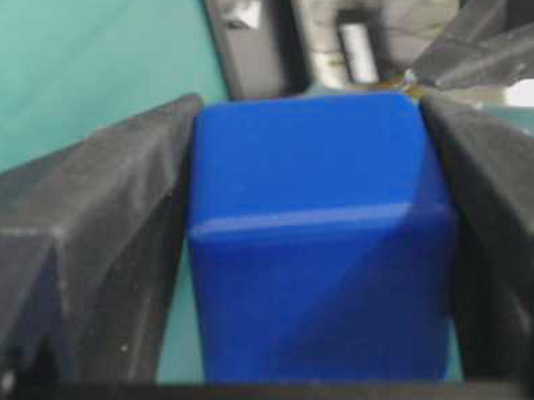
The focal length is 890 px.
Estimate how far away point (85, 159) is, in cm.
11.6
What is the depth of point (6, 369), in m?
0.08
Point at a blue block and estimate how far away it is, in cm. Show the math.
Location: (322, 229)
Opposite edges: (189, 239), (454, 236)
Size in pixels = √((454 − 189)² + (239 − 236)²) = 265 px
Actual size ≈ 3.6 cm
Depth = focal length × actual size / size in pixels = 890 × 3.6 / 265 = 12.1 cm
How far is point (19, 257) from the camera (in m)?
0.09
